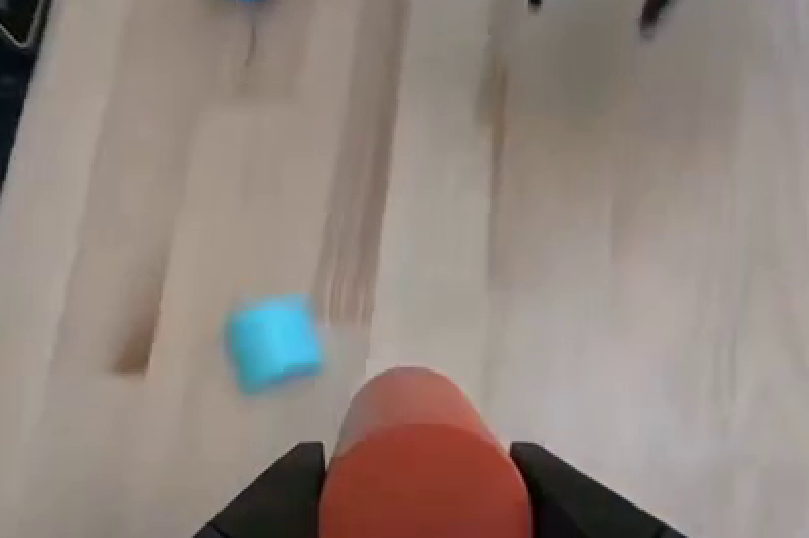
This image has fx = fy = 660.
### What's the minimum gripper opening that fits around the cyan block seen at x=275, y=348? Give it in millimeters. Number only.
36

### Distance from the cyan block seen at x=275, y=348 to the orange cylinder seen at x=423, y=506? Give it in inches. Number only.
7.1

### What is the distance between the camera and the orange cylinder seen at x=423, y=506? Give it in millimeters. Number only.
84

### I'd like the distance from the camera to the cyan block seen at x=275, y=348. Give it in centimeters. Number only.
26.0

